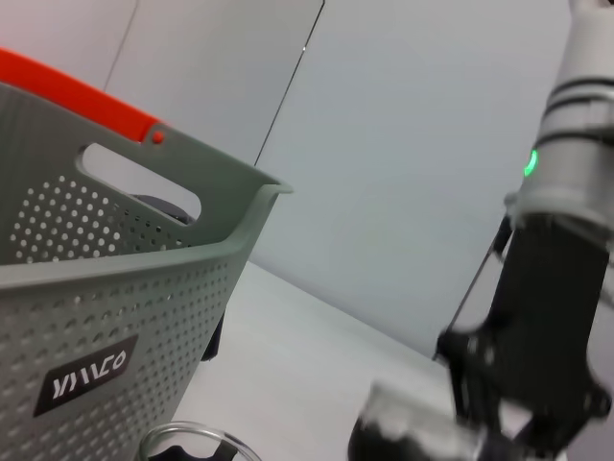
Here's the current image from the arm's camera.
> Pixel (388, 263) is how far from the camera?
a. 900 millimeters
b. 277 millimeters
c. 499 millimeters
a.
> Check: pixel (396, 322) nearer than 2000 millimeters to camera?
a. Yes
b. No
a.
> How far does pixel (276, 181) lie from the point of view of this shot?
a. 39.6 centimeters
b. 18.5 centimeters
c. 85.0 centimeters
a.
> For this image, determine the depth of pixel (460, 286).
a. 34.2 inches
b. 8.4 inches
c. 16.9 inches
a.
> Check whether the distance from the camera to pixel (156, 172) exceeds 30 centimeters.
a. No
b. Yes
b.
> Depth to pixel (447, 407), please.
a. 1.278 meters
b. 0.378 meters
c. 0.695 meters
c.
